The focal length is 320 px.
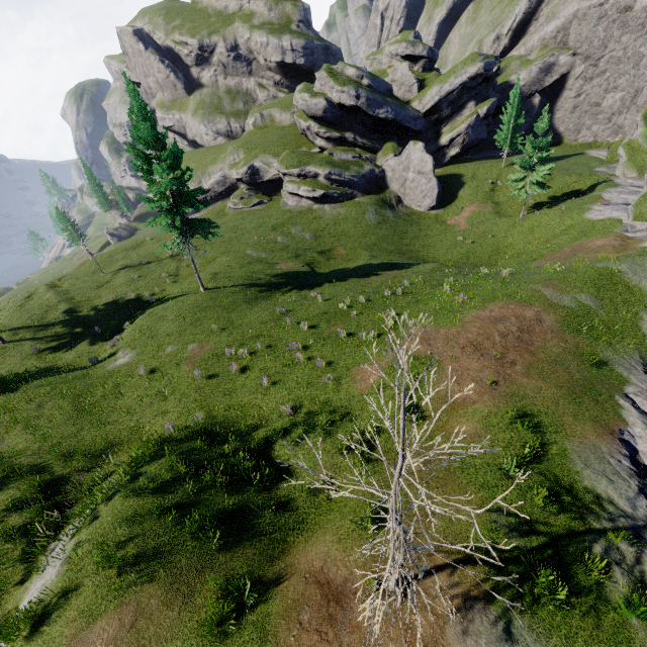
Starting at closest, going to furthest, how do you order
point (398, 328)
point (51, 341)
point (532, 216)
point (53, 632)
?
point (53, 632), point (398, 328), point (51, 341), point (532, 216)

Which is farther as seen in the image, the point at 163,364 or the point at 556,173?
the point at 556,173

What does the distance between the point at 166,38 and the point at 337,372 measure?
78.4 m

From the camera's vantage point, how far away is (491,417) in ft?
41.4

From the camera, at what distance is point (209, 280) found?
102ft

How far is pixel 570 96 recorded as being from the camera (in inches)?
1972

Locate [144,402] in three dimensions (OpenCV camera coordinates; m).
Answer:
(-9.81, 4.34, 17.69)

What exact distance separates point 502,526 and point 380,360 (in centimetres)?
871

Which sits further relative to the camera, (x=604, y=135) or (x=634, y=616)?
(x=604, y=135)

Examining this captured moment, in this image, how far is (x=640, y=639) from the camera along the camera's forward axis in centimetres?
718

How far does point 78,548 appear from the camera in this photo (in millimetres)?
10172

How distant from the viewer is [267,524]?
1114cm

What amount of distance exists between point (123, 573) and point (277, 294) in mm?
22269

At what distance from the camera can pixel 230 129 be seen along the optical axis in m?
61.5

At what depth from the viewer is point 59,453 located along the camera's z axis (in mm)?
15570

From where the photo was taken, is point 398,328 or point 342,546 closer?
point 342,546

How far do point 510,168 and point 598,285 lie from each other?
3598cm

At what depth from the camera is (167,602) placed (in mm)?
8836

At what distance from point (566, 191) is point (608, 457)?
136 ft

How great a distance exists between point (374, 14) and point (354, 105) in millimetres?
50117

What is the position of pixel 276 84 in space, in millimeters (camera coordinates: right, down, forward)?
(-9109, -46330, 62688)

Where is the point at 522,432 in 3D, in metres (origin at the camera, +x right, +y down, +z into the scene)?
(7.30, 3.99, 11.89)

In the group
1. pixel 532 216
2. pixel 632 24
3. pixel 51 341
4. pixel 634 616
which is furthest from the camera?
pixel 632 24
